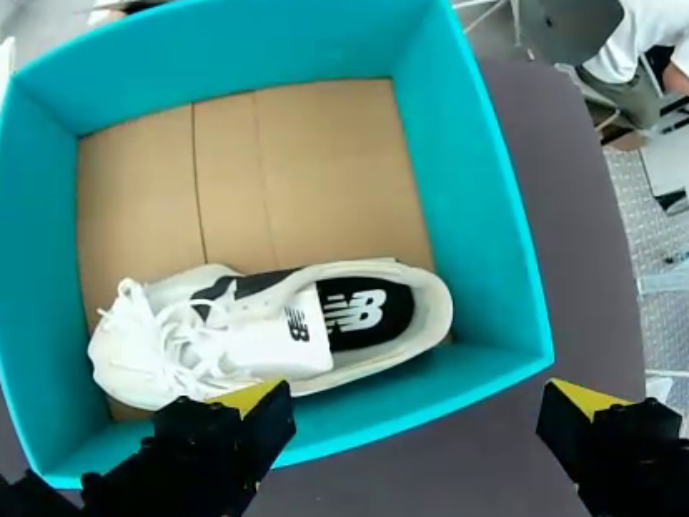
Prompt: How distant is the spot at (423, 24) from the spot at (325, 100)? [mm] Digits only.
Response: 124

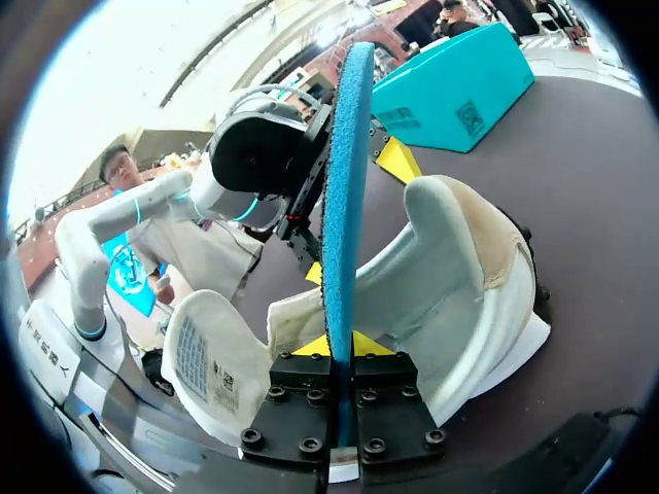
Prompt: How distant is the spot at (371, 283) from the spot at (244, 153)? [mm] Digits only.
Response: 135

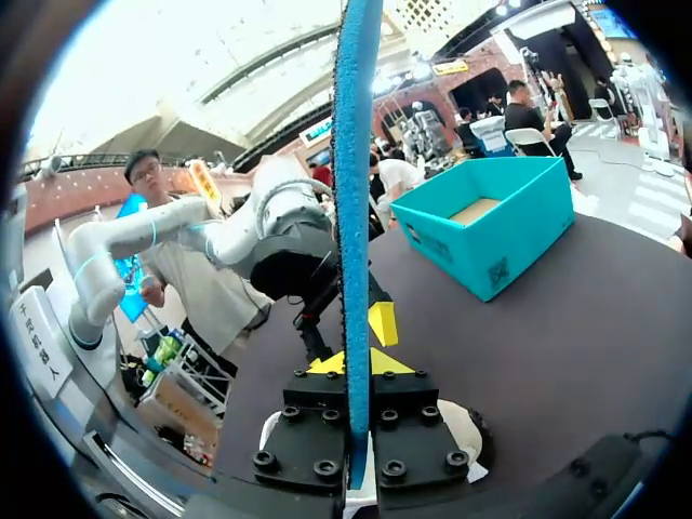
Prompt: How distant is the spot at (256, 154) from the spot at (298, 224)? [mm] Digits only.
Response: 7645

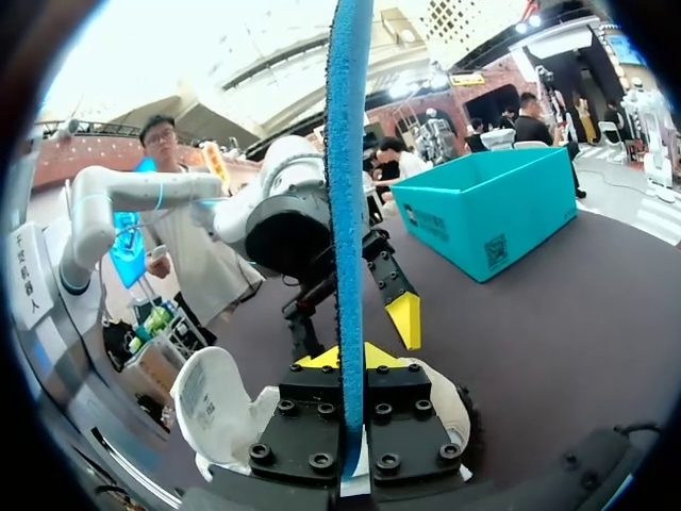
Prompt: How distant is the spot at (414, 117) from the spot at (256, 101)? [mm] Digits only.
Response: 4801

